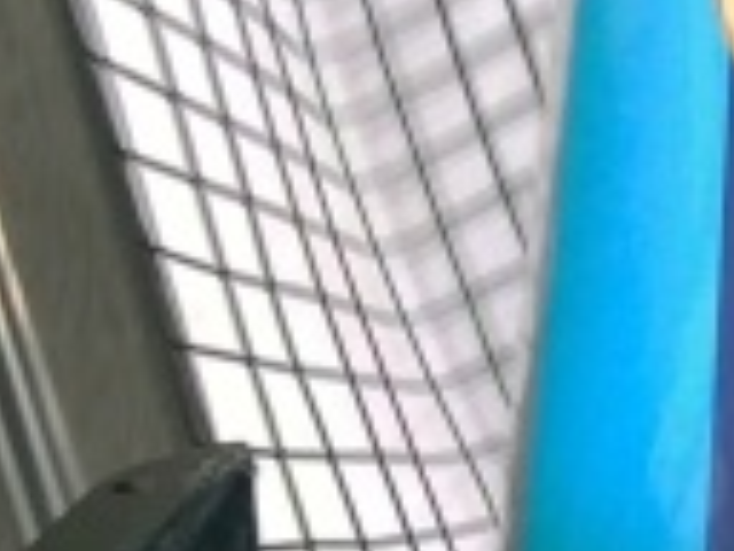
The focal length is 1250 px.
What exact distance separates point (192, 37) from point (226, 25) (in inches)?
0.54

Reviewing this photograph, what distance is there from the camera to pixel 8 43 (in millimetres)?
1497

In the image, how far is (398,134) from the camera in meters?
0.233

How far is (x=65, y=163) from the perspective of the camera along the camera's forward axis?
1.428m

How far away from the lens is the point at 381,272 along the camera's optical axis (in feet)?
0.753

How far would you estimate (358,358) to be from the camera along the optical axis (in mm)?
205

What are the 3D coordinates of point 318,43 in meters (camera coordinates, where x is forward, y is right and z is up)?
(0.246, -0.008, 0.043)

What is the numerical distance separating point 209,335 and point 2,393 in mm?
1326

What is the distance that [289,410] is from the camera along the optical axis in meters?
0.179

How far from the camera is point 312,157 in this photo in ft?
0.736

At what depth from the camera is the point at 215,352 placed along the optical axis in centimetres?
16.9

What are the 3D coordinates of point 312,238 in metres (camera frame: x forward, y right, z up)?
(0.209, -0.008, 0.006)

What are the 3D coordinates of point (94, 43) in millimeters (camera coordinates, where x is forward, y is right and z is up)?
(176, -34, 29)

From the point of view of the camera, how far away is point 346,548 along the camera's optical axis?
0.178 m

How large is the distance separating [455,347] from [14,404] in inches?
50.25

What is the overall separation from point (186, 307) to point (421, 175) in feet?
0.238
